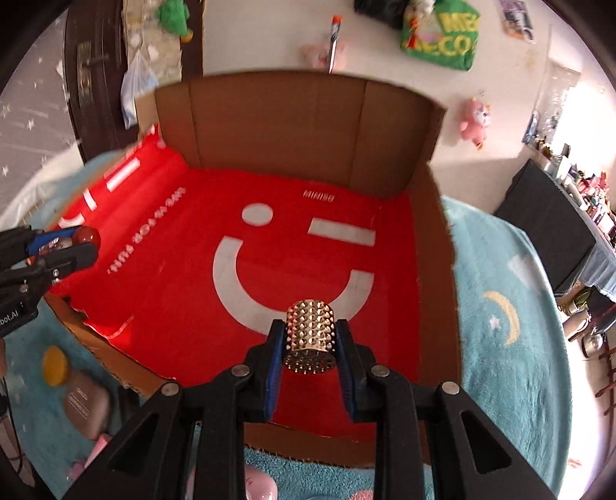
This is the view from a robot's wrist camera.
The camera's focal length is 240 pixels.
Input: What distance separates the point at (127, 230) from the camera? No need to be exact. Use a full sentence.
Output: The range from the camera to the point at (127, 230) is 21 centimeters.
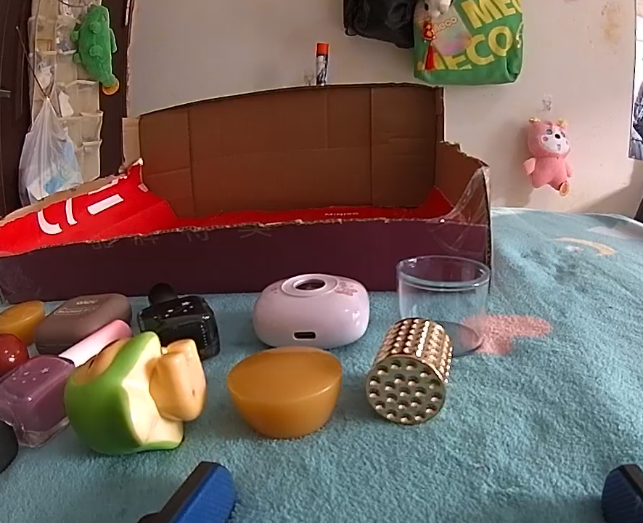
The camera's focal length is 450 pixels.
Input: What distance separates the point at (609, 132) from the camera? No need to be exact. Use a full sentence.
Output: The range from the camera to the point at (609, 132) is 125 centimeters.
